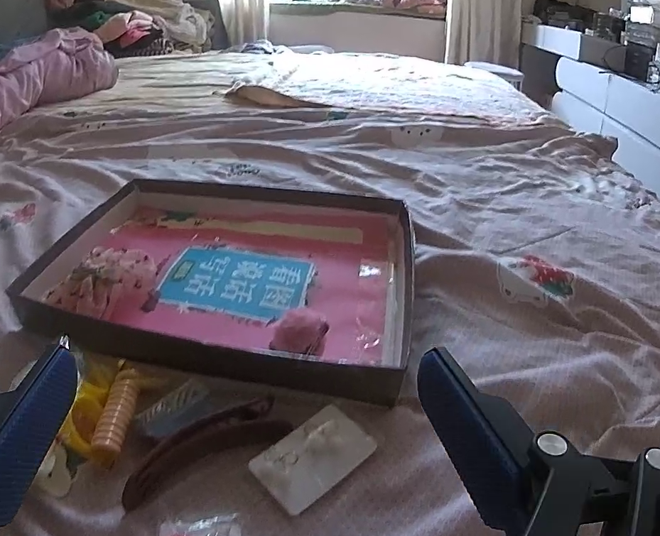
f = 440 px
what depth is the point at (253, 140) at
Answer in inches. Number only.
24.5
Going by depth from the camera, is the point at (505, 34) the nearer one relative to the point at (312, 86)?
No
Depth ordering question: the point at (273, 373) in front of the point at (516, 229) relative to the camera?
Yes
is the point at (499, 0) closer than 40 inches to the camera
No
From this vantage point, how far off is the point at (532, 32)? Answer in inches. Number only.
89.0
